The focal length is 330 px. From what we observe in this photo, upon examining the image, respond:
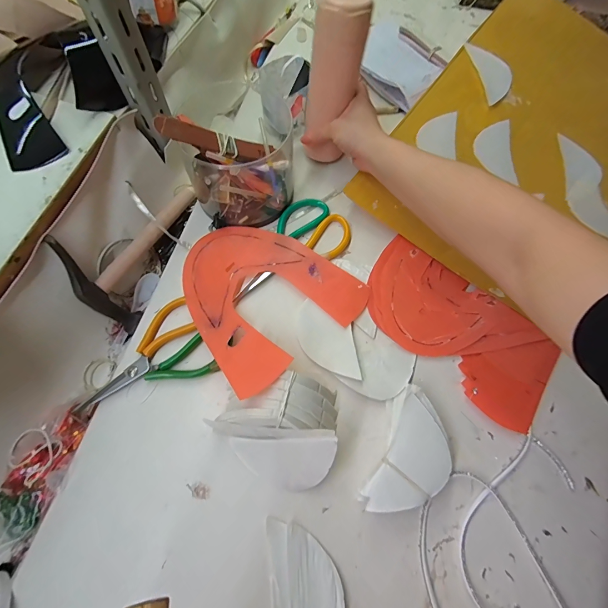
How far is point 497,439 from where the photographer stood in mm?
380

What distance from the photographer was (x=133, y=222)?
18.06 inches

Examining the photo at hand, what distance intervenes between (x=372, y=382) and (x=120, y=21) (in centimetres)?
47.5

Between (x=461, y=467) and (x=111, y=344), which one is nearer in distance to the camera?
(x=461, y=467)

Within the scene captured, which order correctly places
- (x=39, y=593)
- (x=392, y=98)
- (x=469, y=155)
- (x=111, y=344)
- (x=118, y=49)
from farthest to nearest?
(x=392, y=98), (x=469, y=155), (x=111, y=344), (x=118, y=49), (x=39, y=593)

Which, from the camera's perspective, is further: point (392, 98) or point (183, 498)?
point (392, 98)

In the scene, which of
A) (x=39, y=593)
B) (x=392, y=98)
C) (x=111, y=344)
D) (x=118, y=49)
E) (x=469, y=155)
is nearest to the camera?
(x=39, y=593)

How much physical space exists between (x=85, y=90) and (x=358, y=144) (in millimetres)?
335

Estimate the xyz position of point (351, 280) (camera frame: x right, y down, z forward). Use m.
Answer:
(0.063, -0.031, 0.438)

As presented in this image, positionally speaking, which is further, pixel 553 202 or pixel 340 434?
pixel 553 202

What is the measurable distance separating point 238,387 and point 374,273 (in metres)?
0.230

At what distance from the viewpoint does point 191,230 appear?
19.02 inches

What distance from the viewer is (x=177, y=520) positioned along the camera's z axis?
0.344m

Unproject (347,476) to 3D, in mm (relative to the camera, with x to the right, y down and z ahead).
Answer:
(47, 190, 361)

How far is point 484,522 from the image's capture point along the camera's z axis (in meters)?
0.351

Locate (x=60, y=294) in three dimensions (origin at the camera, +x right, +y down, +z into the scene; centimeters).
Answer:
(-30.7, -1.2, 41.4)

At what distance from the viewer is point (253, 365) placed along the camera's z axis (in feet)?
1.145

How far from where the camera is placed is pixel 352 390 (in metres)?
0.394

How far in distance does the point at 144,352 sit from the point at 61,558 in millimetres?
213

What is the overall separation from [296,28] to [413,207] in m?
0.513

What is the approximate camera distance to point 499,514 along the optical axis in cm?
35.2

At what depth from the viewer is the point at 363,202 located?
1.496 ft

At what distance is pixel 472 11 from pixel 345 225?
1.961ft
